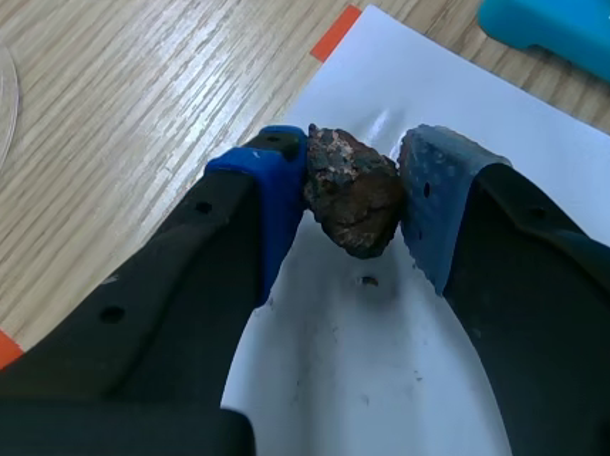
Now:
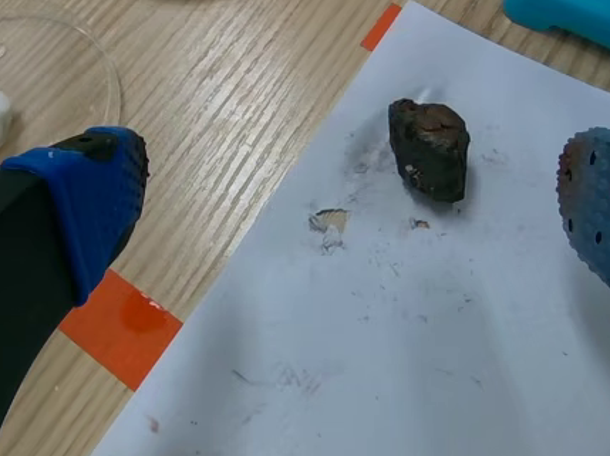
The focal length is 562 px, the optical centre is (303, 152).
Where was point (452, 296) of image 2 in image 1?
[400, 370]
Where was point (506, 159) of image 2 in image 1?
hidden
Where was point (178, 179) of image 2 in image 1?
[81, 208]
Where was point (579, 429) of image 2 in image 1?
out of view
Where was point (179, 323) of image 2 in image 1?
hidden
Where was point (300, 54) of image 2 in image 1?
[238, 61]
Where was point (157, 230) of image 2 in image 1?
[49, 272]
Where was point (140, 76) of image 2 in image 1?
[44, 76]
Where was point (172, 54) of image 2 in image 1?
[86, 52]
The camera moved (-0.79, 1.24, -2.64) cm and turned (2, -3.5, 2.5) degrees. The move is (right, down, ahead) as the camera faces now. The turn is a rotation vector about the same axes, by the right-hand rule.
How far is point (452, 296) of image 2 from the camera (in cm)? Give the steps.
Match in image 1: (400, 370)
Lens distortion: small
With the camera's turn undone = (400, 370) rotated by (-2, 3.5, -2.5) degrees = (448, 391)
Parallax in y = 391 - 296 = 95 px
Pixels from centre = 391 - 152 = 239 px
Depth = (focal length * move down - pixels from centre * move ahead) / parallax = (562 * 1.24 - 239 * (-2.64)) / 95 = (696.88 - (-630.96)) / 95 = 1327.84 / 95 = 14.0 cm
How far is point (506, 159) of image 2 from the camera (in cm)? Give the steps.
Match in image 1: hidden, so can't triangulate
Estimated depth ≈ 15.1 cm
